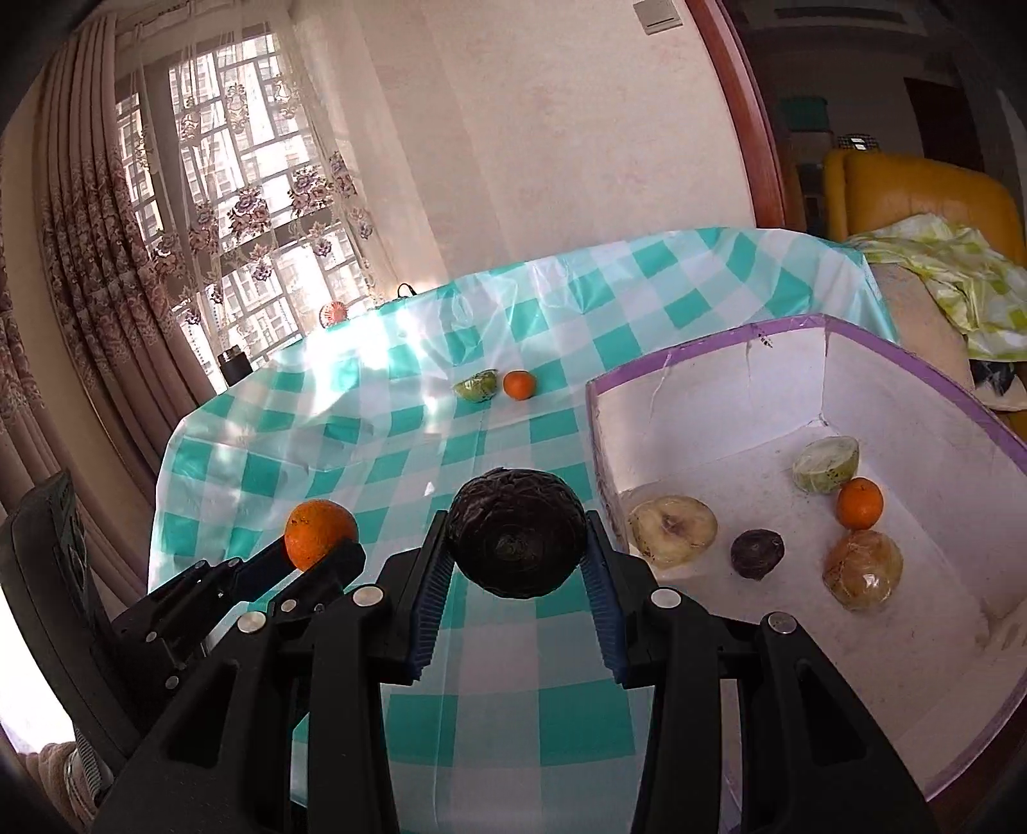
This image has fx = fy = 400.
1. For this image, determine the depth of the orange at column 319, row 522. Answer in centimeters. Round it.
16 cm.
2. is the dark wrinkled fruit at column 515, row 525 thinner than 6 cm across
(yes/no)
Yes.
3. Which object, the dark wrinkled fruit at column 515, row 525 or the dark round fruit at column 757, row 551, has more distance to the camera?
The dark round fruit.
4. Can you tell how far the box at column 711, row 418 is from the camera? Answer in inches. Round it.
12 in.
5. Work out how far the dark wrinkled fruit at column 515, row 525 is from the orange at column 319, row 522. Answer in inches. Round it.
4 in.
